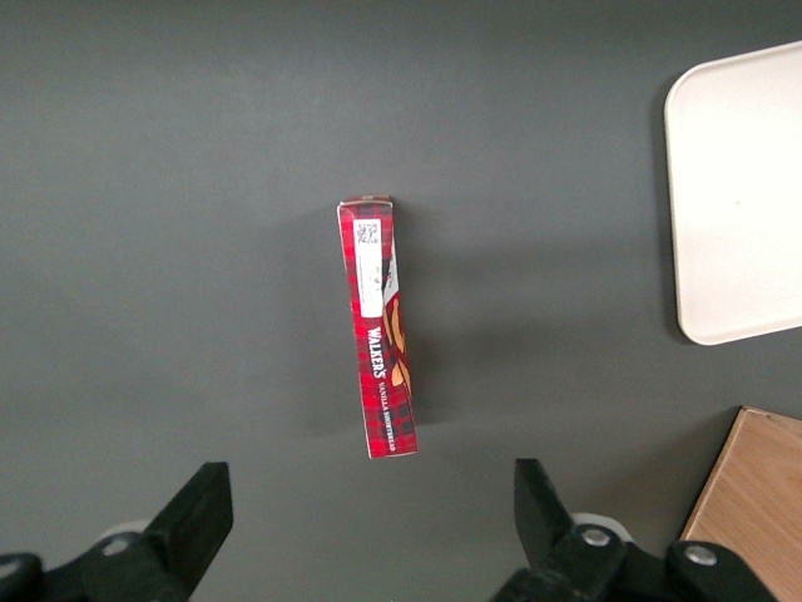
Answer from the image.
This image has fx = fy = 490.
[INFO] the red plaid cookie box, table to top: 111 mm
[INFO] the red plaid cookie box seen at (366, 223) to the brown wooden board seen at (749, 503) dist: 466 mm
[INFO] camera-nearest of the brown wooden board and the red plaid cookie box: the red plaid cookie box
